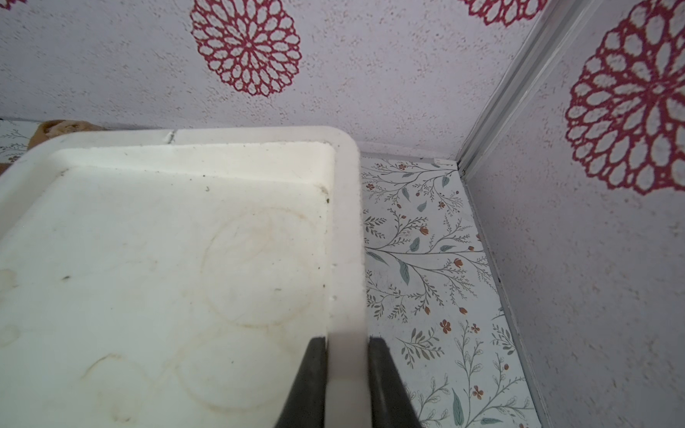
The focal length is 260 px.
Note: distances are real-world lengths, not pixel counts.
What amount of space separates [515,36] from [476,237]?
1.041ft

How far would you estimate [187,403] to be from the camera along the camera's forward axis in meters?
0.11

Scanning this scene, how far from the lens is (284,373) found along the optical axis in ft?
0.38

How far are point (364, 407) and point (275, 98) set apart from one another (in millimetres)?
518

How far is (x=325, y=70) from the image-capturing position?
45.6cm

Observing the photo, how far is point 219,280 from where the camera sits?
5.43 inches

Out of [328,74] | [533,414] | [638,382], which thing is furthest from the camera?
[328,74]

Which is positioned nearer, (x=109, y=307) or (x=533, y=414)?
(x=109, y=307)

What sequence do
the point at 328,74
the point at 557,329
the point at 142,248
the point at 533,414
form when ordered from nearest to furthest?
the point at 142,248, the point at 533,414, the point at 557,329, the point at 328,74

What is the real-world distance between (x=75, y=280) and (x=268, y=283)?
9.9cm

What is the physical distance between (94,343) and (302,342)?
9.6 centimetres

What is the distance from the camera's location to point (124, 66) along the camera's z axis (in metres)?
0.45

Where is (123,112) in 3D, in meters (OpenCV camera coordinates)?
(-0.433, -0.187, 0.516)

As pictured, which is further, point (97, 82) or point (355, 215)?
point (97, 82)

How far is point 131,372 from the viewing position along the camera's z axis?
11.8 centimetres

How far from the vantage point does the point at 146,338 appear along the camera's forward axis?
12.4 centimetres

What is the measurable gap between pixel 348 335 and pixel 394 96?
481mm

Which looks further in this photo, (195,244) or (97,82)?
(97,82)

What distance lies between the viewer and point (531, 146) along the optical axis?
43.3 centimetres

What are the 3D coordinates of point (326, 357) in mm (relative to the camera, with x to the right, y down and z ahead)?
(-5, 45, 88)

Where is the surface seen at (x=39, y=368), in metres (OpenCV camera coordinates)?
(-0.133, 0.063, 0.118)

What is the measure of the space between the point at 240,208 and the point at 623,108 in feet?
1.45

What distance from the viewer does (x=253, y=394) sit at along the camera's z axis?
0.11 metres
